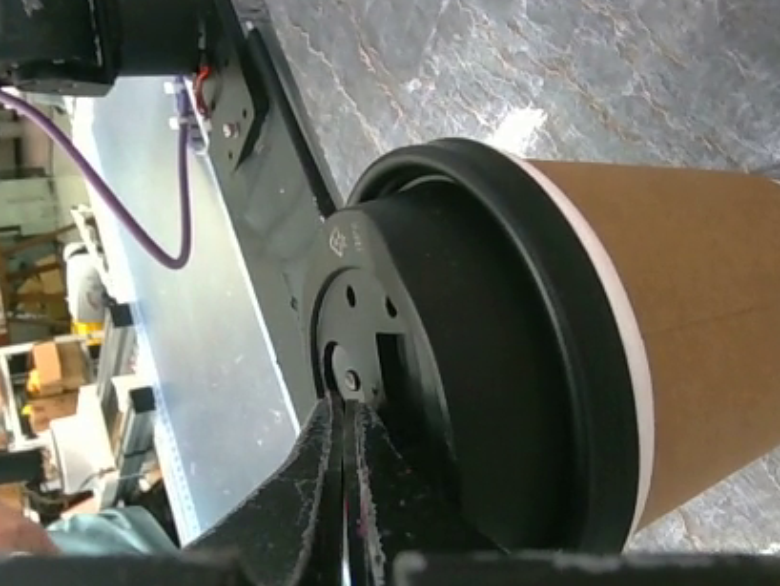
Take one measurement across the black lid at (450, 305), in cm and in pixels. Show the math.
Physical size ≈ 6.6 cm
Edges: (340, 210), (638, 469)
Apparent size = √((638 − 340)² + (469 − 210)²) = 395 px
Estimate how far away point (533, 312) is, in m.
0.11
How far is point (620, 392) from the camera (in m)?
0.11
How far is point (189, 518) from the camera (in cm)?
79.3
